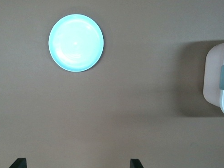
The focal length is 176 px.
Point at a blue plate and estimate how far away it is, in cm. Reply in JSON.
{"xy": [76, 43], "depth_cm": 59.7}
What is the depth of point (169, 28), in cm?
57.3
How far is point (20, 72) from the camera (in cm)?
63.5
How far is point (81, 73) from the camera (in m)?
0.62
